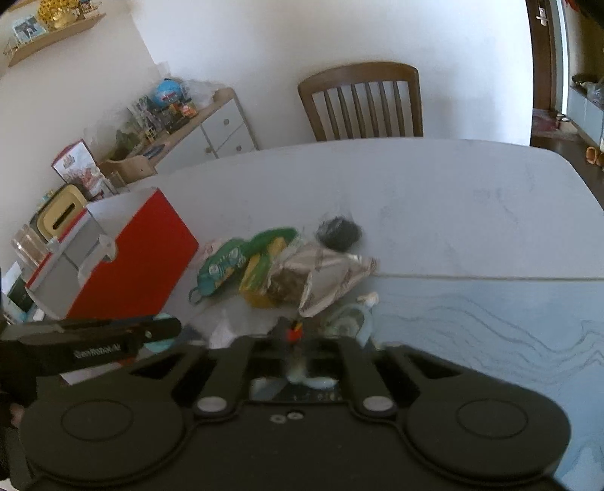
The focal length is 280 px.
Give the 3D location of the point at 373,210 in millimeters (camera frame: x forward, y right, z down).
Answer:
(328, 92, -57)

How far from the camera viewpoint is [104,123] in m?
0.749

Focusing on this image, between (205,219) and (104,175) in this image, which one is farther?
(104,175)

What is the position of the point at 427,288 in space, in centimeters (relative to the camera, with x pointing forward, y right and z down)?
(23.7, 12.0, 2.8)

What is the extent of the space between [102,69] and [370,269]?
124.7 cm

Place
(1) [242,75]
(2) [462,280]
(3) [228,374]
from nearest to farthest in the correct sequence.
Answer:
(3) [228,374] < (2) [462,280] < (1) [242,75]

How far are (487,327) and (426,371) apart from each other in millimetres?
172

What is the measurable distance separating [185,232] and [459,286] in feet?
1.095

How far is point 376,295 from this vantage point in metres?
0.241

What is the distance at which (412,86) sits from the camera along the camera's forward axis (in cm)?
76.8

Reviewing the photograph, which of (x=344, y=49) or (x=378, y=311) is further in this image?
(x=344, y=49)

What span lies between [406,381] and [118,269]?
0.306 meters

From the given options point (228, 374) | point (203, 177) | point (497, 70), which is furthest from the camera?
point (497, 70)

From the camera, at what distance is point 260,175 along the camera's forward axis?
18.60 inches

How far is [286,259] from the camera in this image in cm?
25.6

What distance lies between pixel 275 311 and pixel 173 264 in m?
0.163

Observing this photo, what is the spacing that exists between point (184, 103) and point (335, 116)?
1.963ft

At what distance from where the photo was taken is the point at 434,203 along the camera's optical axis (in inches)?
11.94

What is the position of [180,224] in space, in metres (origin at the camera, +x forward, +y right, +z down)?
(0.351, -0.155, -0.045)

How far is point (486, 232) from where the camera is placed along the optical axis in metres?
0.252

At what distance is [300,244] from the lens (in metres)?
0.283

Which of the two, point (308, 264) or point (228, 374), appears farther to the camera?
point (308, 264)

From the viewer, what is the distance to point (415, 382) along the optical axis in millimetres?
63
